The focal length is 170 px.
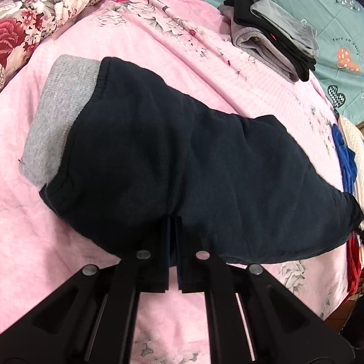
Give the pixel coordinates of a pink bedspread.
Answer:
[0, 237]

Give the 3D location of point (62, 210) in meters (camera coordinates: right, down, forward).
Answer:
(-0.071, 0.018, 0.085)

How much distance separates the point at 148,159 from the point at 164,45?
0.674ft

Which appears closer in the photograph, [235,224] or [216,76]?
[235,224]

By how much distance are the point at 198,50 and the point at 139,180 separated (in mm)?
244

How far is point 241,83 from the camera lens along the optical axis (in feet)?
0.76

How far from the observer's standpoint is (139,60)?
16.4 centimetres

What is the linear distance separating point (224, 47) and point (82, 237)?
0.36m

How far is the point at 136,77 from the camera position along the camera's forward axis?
0.09 meters

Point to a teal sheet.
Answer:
[351, 51]

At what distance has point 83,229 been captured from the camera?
0.306 feet

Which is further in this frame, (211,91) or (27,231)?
(211,91)

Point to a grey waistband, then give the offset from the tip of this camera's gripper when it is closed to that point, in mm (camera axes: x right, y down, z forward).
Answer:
(56, 120), offset (-61, -67, -57)

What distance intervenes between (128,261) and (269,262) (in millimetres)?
154

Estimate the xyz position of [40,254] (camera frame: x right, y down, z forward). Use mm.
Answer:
(-97, 52, 81)

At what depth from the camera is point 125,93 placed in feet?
0.30

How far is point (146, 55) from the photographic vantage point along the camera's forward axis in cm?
17.1

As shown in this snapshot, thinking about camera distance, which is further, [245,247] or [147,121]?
[245,247]

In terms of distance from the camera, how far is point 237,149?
6.07 inches

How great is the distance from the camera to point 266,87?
0.27m
